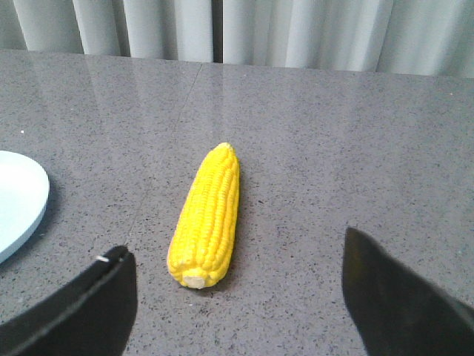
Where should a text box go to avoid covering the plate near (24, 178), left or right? Right.
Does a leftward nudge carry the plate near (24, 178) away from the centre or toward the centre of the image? Away from the centre.
